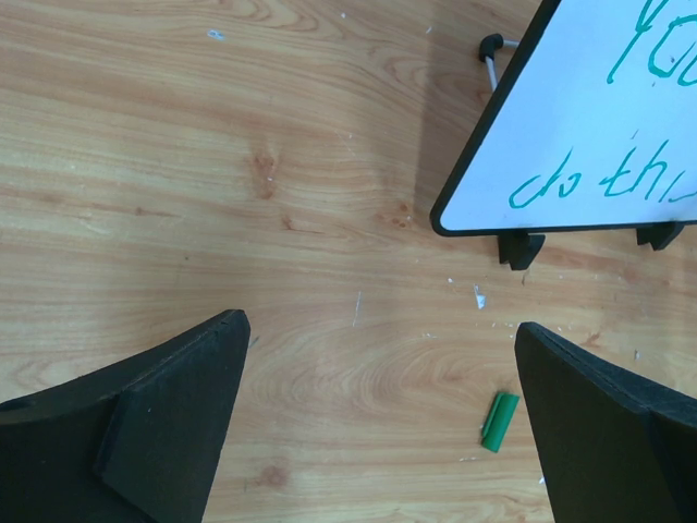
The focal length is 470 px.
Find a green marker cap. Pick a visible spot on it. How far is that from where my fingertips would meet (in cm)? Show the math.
Where the fingertips would meet: pixel (379, 325), depth ≈ 14.9 cm
Green marker cap: pixel (506, 400), depth ≈ 32.3 cm
Forward = object depth − fingertip depth = 32.3 − 14.9 = 17.4 cm
Right of the fingertips ≈ 8.7 cm
Down from the fingertips ≈ 7.4 cm
Total distance = √(forward² + right² + down²) = √(17.4² + 8.7² + 7.4²) = 20.8 cm
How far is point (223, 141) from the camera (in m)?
0.257
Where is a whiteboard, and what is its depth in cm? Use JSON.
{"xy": [663, 97], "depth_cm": 25.3}
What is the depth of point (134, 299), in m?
0.233
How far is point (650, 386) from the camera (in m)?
0.090
